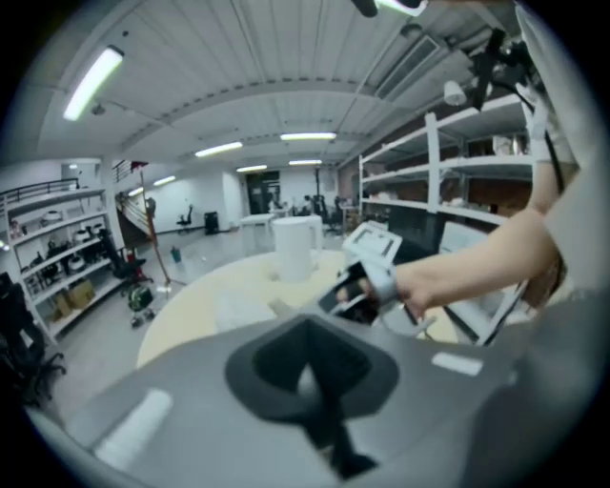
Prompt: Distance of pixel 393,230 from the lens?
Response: about 1.26m

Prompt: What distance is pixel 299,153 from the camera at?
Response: about 4.86m

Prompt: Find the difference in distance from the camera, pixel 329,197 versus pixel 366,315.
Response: about 6.01m

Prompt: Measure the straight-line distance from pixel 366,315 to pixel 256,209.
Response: about 6.56m

